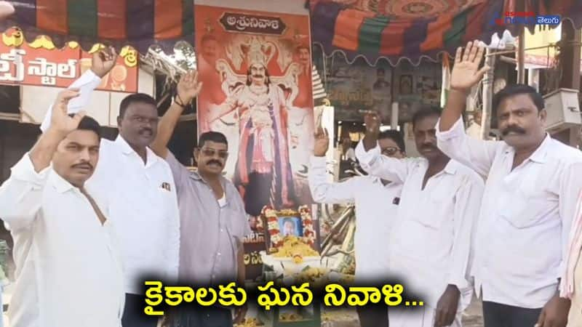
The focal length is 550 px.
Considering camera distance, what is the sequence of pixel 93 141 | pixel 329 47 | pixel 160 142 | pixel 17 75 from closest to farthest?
pixel 93 141
pixel 160 142
pixel 329 47
pixel 17 75

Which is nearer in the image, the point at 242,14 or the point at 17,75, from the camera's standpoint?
the point at 242,14

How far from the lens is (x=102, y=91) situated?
5367 millimetres

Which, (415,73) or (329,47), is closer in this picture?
(329,47)

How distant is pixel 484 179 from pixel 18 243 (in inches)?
113

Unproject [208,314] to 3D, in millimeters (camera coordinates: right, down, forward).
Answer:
(-578, 1057, 3830)

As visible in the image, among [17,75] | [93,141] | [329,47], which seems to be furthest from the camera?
[17,75]

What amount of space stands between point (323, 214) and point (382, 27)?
2.08 metres

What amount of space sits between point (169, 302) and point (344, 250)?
8.07ft

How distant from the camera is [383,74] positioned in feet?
21.1

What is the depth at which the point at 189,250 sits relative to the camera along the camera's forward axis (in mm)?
3836

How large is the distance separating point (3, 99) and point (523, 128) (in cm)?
595

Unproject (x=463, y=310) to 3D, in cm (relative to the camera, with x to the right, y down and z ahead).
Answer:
(115, 99, 366)

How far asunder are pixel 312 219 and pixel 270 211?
36cm

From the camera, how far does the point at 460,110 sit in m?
3.40

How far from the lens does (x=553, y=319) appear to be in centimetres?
280

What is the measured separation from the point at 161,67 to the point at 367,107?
2460 mm

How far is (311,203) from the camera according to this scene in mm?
4520

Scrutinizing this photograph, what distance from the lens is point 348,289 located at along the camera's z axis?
448 cm

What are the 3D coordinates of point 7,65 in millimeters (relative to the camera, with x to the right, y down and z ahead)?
(-2708, -935, 5227)

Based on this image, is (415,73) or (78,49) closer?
(78,49)

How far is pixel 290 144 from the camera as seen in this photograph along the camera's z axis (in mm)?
4457

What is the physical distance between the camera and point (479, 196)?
363 cm
